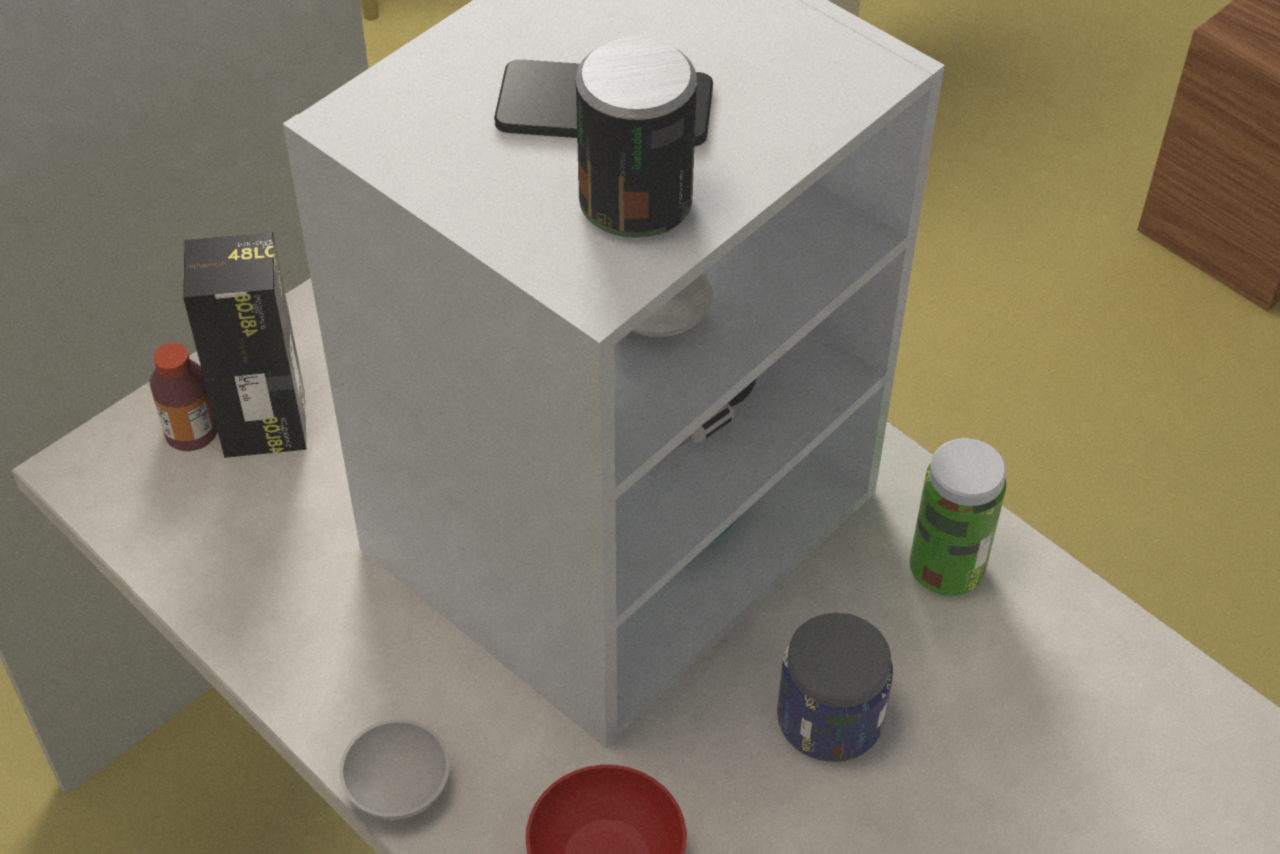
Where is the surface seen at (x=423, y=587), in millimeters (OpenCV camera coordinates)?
(-183, 135, 1652)

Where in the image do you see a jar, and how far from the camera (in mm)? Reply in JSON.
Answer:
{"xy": [958, 516], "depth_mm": 1583}

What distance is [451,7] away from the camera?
3.616m

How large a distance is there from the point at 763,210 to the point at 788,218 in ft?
0.735

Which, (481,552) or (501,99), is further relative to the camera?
(481,552)

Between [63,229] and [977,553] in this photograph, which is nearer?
[977,553]

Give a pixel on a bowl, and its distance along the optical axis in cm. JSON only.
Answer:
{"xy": [394, 769], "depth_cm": 156.2}

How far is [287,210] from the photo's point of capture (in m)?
2.233

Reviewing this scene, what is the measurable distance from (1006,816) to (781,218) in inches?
19.78

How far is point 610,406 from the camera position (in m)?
1.257

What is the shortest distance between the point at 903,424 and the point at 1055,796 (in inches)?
57.81

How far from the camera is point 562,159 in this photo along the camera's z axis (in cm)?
130.3

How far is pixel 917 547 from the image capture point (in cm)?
165.3

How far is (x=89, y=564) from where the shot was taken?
2.341m

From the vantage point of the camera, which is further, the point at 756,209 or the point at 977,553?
the point at 977,553

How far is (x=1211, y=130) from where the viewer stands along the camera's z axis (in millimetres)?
3010

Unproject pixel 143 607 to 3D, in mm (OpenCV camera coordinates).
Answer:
(-425, 155, 1676)

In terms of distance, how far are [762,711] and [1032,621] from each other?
9.80 inches

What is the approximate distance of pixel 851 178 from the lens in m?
1.487
